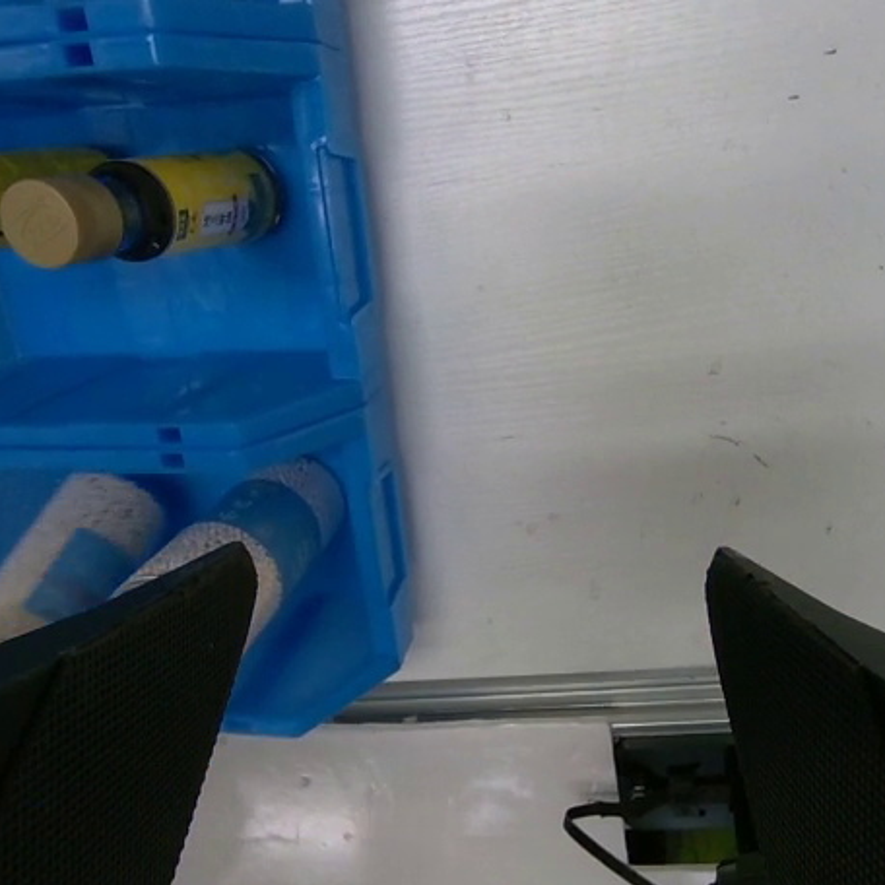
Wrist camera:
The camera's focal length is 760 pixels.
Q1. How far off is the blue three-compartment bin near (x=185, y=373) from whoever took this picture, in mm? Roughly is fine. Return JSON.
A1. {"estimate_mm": 387}

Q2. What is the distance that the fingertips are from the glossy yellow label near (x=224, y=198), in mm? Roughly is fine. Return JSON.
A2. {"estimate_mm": 246}

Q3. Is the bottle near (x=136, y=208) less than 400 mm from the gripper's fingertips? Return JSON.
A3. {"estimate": true}

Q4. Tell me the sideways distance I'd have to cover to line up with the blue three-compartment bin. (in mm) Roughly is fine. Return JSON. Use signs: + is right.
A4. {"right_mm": -162}

